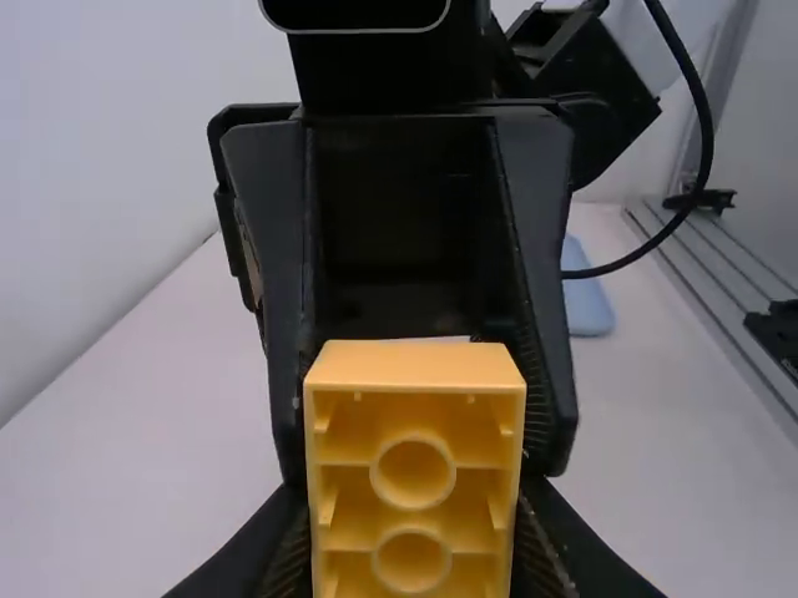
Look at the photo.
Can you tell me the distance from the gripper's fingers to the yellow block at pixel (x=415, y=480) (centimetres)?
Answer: 1.9
